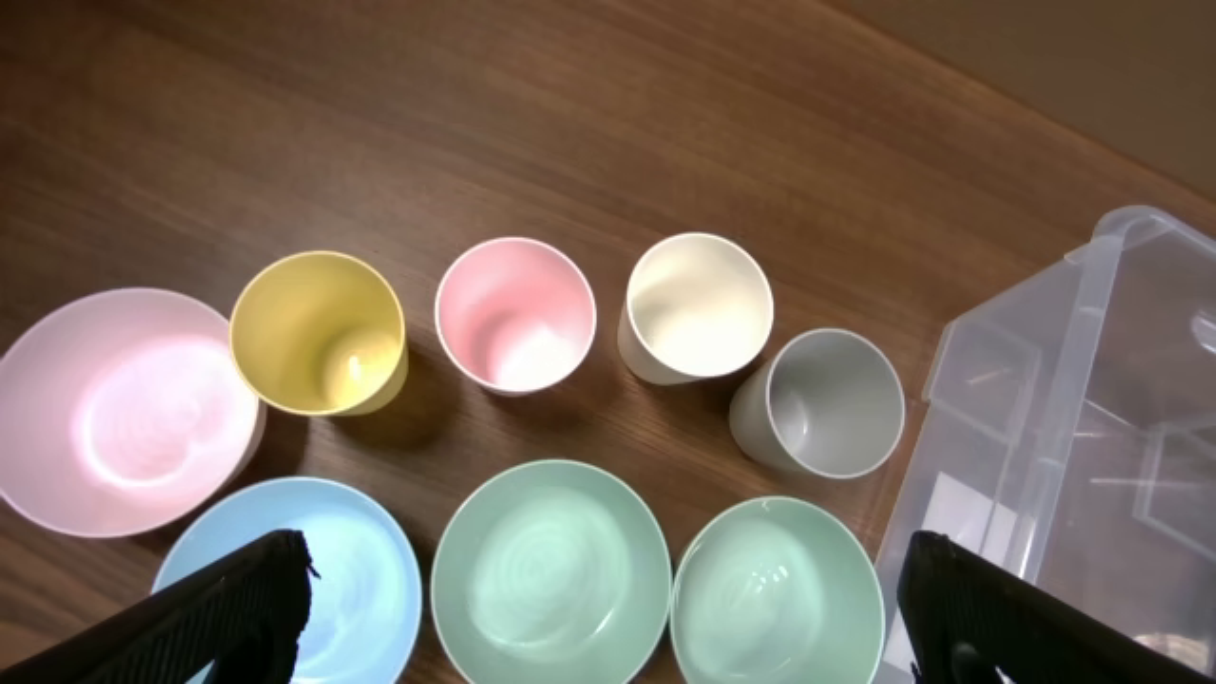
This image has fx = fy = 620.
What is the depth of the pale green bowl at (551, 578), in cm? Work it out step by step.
Real size: about 12.1 cm
Edges: (434, 571), (669, 571)
Size in pixels = 669 - 434 = 235 px
Depth = focal length * real size / size in pixels = 620 * 12.1 / 235 = 31.9 cm
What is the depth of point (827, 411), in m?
0.376
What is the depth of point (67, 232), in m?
0.352
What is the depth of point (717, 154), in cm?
43.2
